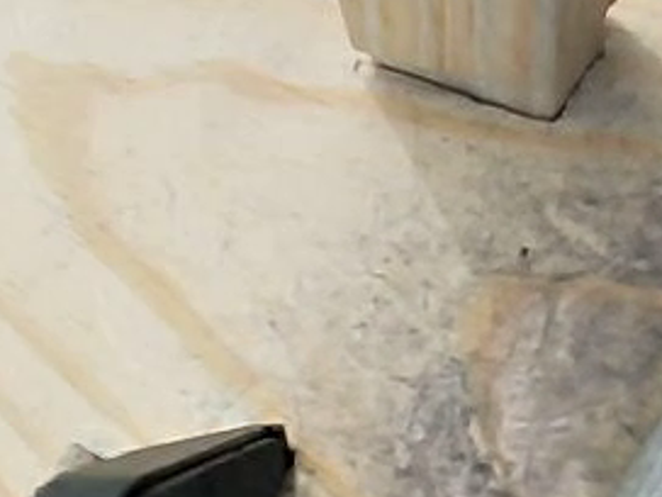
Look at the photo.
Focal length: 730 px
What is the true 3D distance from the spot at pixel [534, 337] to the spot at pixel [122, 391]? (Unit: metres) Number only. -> 0.06
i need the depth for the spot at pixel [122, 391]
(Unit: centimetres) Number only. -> 12
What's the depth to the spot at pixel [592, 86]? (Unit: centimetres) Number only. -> 11
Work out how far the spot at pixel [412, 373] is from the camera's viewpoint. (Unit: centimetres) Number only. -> 10
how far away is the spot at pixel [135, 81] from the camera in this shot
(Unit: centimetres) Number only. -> 16
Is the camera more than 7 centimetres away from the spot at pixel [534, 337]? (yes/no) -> Yes.
